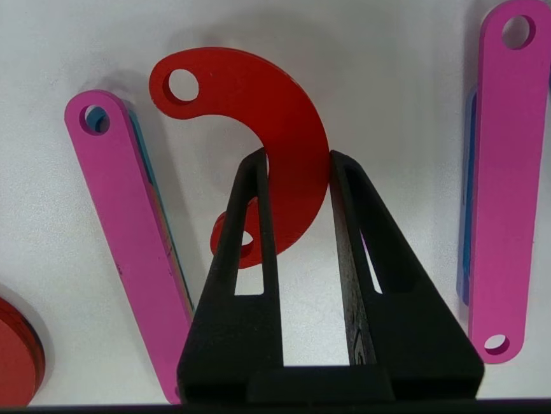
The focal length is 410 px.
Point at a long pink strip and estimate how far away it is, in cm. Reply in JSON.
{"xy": [513, 69], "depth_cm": 12.1}
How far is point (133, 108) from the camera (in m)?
0.139
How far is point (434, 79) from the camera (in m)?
0.134
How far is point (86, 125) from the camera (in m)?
0.132
